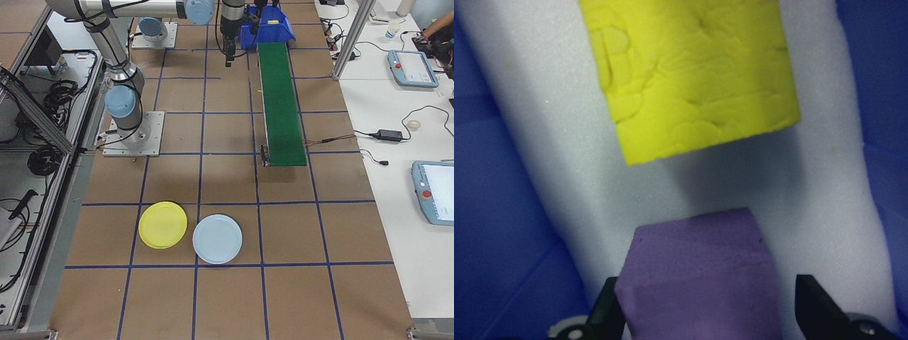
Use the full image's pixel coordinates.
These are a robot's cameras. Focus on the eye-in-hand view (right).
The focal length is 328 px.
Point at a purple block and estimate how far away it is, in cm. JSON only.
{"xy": [699, 284], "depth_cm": 12.8}
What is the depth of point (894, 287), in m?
0.19
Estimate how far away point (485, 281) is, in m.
0.13
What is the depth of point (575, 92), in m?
0.16
